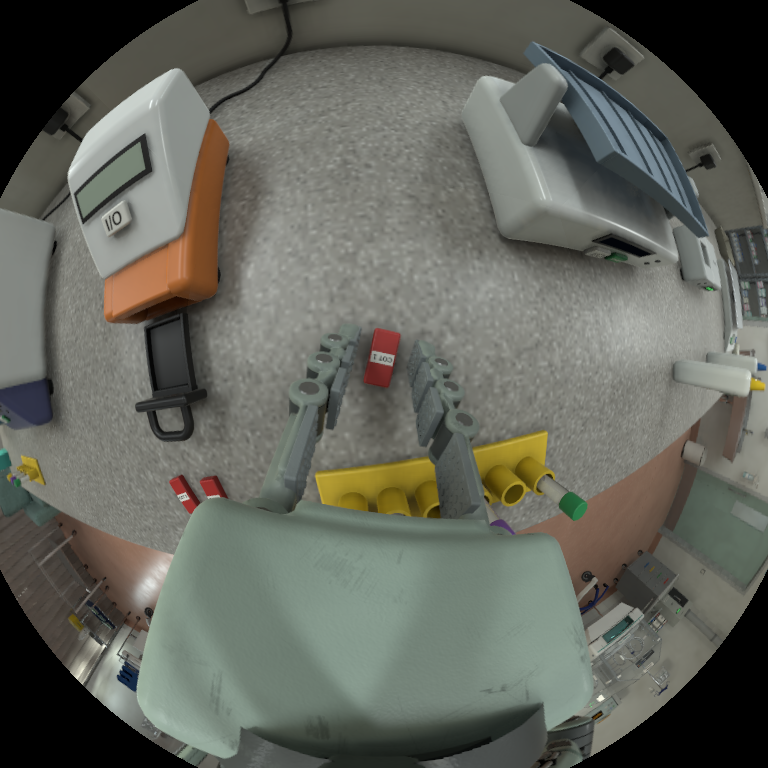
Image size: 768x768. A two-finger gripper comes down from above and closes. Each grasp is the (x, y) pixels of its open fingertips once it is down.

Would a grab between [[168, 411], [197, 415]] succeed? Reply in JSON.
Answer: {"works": false, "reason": "too_narrow"}

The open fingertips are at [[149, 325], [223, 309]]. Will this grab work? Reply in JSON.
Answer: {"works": false, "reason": "off_balance"}

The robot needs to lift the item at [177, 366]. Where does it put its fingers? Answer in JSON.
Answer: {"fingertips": [[146, 386], [219, 365]]}

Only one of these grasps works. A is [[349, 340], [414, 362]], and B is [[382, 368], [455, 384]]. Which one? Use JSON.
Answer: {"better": "A", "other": "finger_hits_object"}

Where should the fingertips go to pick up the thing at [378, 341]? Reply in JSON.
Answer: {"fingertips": [[352, 351], [409, 363]]}

